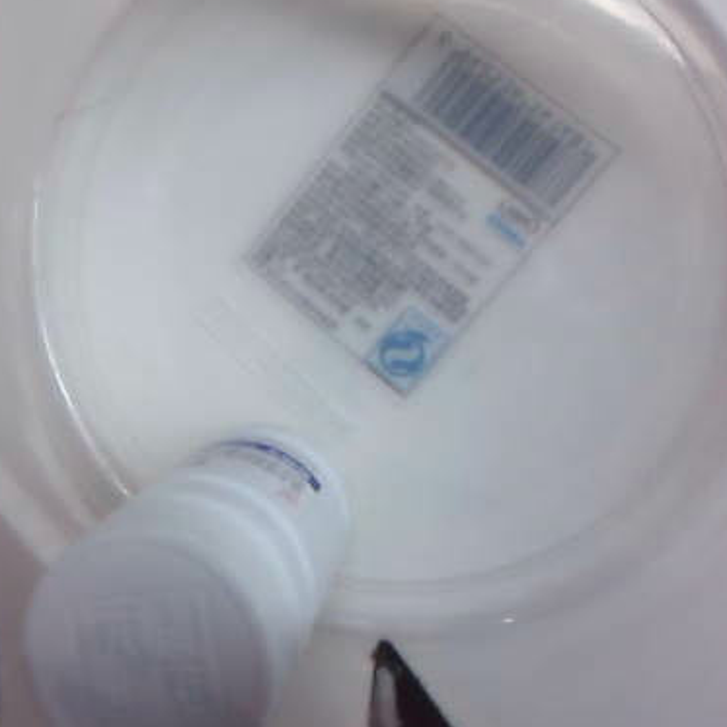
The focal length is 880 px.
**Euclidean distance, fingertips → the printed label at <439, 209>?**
9.8 cm

